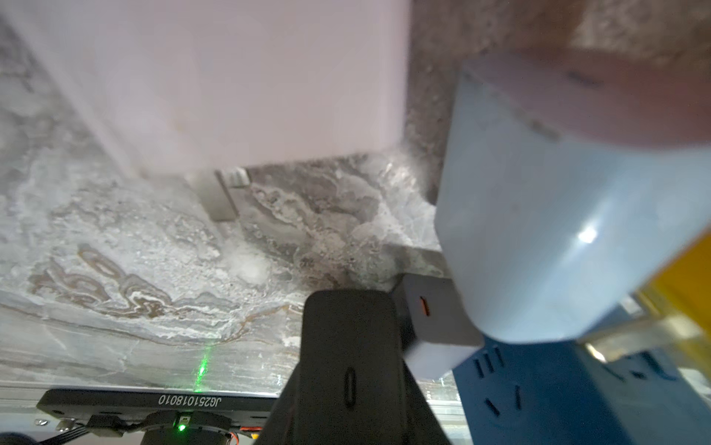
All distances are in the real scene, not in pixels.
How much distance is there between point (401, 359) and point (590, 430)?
0.06 metres

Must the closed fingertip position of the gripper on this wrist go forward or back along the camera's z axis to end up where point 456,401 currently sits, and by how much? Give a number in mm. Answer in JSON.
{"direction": "forward", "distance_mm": 137}

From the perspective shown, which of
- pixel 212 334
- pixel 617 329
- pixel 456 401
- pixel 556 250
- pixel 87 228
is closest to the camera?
pixel 556 250

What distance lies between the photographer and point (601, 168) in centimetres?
2.8

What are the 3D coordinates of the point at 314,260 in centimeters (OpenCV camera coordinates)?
(-1.4, 1.2, 9.8)

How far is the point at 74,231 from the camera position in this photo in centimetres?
8.4

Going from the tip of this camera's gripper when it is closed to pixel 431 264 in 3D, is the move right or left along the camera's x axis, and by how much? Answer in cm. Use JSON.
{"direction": "right", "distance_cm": 3.4}

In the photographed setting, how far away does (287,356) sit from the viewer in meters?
0.16

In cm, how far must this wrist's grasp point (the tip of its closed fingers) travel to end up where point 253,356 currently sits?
8.6

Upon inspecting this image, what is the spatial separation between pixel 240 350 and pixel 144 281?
0.223 ft

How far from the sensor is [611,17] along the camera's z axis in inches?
2.02

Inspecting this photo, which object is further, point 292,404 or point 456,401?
point 456,401

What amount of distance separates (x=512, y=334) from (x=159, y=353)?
0.18 metres

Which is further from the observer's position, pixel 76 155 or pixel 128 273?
pixel 128 273

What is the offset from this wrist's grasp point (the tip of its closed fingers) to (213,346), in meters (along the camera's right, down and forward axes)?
(-0.078, 0.014, 0.048)

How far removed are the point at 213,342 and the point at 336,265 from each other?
0.09 metres

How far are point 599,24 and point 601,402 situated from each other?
0.306 feet

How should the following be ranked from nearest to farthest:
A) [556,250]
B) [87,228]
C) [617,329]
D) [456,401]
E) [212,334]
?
[556,250] < [617,329] < [87,228] < [212,334] < [456,401]

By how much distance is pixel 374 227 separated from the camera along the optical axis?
0.287ft

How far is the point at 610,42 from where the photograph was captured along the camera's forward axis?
5.4cm

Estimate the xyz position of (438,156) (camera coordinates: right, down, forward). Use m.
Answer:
(0.025, -0.019, 0.071)

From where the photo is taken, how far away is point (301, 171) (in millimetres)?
73

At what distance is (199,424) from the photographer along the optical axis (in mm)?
194

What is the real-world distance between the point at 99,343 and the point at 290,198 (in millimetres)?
149

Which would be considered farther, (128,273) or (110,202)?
(128,273)

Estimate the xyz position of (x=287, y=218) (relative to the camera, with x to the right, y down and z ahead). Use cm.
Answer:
(-2.1, -0.3, 8.4)

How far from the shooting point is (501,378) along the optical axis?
0.10 m
